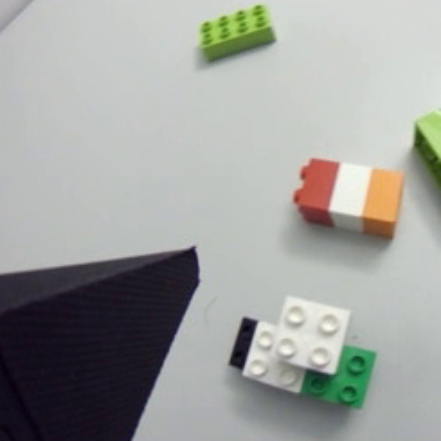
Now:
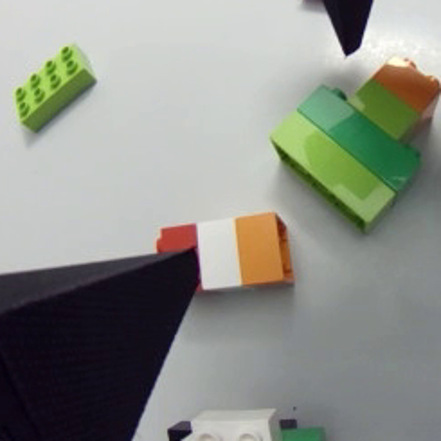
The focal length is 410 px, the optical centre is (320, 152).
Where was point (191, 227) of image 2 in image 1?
[335, 164]
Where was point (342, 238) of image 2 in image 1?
[440, 217]
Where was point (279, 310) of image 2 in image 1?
[373, 254]
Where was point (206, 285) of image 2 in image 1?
[333, 208]
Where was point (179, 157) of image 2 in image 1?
[333, 118]
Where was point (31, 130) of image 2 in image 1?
[207, 58]
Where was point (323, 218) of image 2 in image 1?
[431, 197]
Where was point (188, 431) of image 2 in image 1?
[263, 322]
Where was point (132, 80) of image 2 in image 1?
[308, 49]
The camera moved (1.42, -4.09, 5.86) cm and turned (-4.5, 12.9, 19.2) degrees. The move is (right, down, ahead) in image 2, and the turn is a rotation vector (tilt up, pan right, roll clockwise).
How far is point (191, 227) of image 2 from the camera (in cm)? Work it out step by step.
Same point in image 1: (335, 164)
Lens distortion: too large to triangulate
Estimated depth ≈ 18.1 cm
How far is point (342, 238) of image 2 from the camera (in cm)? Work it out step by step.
Same point in image 1: (440, 217)
Lens distortion: small
Without the rotation = (440, 217) rotated by (4.5, -12.9, -19.2) degrees = (354, 157)
Shift in y = 157 - 238 = -81 px
Pixels from centre = 157 - 152 = 5 px
Depth = (focal length * move down - pixels from centre * move ahead) / shift = (410 * (-4.09) - 5 * 5.86) / (-81) = (-1676.9 - 29.3) / (-81) = -1706.2 / (-81) = 21.1 cm
